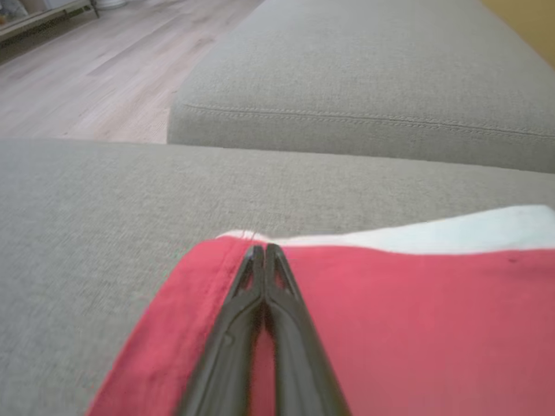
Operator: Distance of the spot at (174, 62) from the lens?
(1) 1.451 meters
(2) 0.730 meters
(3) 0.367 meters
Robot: 1
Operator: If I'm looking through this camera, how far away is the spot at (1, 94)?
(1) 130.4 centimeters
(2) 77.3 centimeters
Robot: 1
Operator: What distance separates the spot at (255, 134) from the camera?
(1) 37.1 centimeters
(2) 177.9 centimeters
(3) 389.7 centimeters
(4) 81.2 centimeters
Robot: 1
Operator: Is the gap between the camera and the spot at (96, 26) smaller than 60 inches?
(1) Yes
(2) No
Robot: 2
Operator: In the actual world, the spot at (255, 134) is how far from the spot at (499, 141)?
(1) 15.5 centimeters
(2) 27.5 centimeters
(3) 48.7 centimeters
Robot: 2
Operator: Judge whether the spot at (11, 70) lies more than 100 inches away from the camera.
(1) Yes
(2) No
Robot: 2
